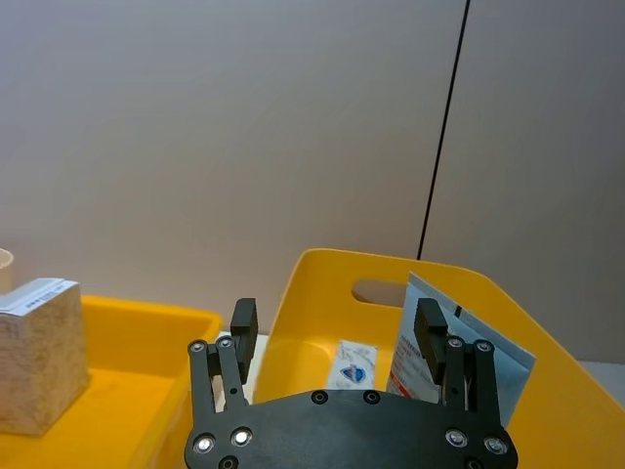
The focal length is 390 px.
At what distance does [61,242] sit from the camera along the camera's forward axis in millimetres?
433

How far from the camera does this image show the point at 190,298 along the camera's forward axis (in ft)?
1.500

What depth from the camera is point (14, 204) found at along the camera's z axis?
419 millimetres

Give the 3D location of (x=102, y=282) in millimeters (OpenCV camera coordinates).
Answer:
(-249, 57, 448)

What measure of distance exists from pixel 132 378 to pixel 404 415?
321 mm

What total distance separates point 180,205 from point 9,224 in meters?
0.194

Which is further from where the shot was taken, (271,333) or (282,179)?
(282,179)

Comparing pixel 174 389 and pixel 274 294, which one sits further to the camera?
pixel 274 294

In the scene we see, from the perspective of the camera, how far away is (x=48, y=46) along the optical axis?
1.238 feet

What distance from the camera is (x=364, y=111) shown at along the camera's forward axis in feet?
1.338

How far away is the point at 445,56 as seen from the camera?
1.299 ft

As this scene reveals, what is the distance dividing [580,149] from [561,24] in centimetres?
13.2

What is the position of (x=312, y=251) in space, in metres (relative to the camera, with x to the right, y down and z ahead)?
(-0.001, 0.019, 0.422)

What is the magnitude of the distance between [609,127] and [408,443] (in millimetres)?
465

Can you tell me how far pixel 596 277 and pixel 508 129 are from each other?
0.222 metres

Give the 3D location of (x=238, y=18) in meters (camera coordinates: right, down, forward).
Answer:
(-0.075, -0.215, 0.379)

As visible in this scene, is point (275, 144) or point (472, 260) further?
point (472, 260)

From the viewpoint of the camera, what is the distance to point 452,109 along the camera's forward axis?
1.345ft

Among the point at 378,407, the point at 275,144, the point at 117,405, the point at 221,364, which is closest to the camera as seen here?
the point at 378,407

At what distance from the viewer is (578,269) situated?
464 mm

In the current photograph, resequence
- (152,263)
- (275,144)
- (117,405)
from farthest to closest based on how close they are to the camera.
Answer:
(152,263), (275,144), (117,405)

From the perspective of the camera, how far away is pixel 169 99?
395 millimetres

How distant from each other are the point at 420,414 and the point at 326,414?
0.093ft
